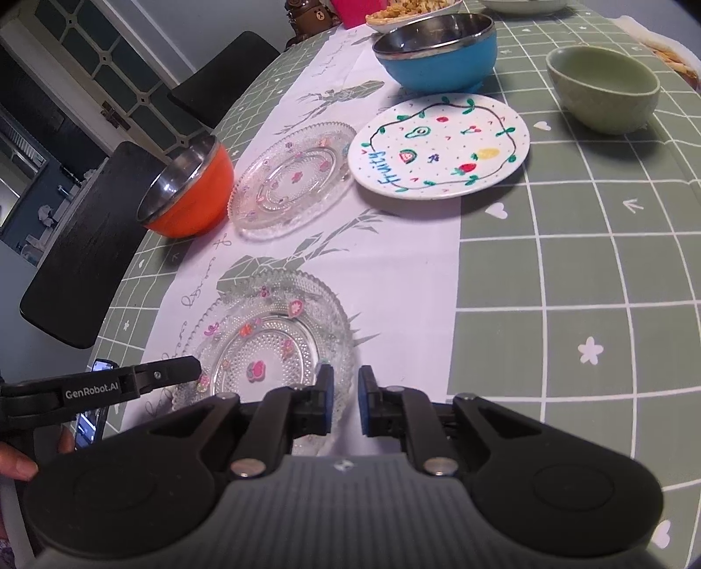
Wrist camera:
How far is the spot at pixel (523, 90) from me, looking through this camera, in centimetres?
23.9
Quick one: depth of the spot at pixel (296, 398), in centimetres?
9.7
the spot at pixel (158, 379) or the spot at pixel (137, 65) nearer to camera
spot at pixel (158, 379)
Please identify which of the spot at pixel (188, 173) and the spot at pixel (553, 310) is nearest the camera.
spot at pixel (553, 310)
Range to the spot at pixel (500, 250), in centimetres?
17.7
